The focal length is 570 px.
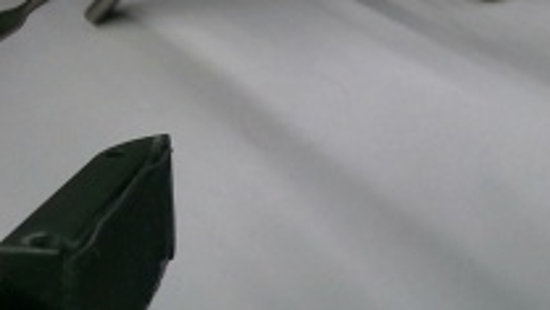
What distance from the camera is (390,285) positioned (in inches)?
6.08

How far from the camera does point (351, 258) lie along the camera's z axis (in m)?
0.16

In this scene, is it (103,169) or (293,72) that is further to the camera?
(293,72)

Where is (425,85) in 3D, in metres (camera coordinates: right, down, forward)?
(0.054, -0.025, 0.200)

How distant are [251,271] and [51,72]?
0.14m

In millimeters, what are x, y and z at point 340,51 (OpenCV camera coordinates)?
(26, -41, 222)

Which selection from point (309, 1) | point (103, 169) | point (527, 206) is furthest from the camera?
point (309, 1)

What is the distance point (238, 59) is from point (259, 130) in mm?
42

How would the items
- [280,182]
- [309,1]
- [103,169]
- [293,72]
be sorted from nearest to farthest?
[103,169] → [280,182] → [293,72] → [309,1]

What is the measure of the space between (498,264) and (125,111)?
14.5cm

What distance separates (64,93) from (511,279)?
182 millimetres

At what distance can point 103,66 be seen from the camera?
245 mm

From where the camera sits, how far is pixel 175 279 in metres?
0.17

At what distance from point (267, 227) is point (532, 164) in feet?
0.27

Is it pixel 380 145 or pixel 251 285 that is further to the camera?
pixel 380 145

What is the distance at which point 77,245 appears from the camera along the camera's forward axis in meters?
0.07

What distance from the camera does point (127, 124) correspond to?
0.715 feet

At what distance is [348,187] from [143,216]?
103 millimetres

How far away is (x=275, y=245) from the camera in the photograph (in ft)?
0.56

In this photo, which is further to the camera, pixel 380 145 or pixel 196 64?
pixel 196 64

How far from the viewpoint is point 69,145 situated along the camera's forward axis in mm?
216

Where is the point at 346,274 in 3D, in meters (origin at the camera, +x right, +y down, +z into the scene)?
(0.020, 0.033, 0.159)

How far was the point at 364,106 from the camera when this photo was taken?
0.655 feet
